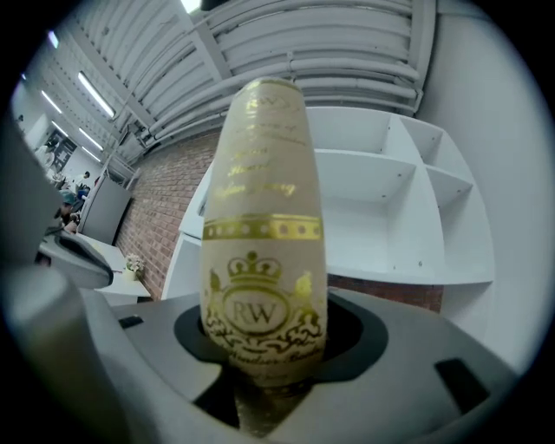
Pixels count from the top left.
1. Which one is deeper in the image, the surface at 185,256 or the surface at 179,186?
The surface at 179,186.
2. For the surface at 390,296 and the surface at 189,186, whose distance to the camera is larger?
The surface at 189,186.
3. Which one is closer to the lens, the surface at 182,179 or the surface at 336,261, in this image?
The surface at 336,261.
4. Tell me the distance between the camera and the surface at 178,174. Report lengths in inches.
44.1 inches.
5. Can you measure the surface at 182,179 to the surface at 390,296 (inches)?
66.1 inches.
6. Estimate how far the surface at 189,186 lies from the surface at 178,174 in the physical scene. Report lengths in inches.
14.2 inches.
